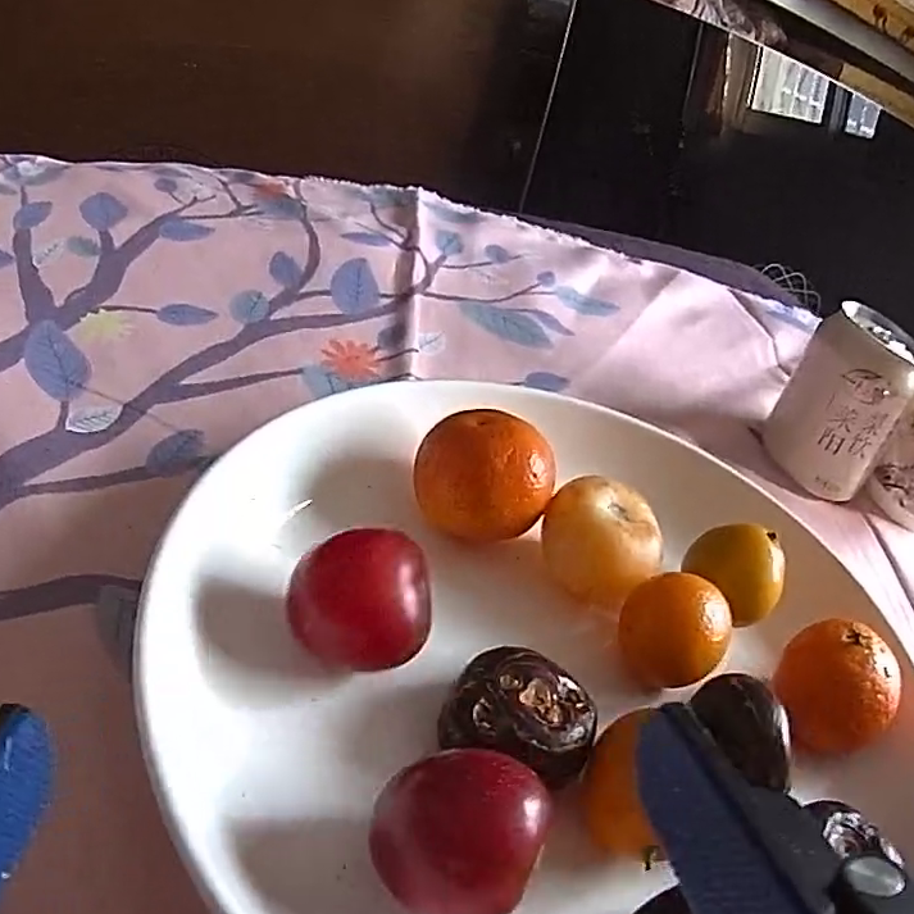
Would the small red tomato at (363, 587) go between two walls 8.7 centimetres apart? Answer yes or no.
yes

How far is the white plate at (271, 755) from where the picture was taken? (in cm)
Approximately 19.0 centimetres.

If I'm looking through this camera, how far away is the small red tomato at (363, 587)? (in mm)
Maybe 199 millimetres.

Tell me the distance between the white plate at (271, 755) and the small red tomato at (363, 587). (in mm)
~49 millimetres

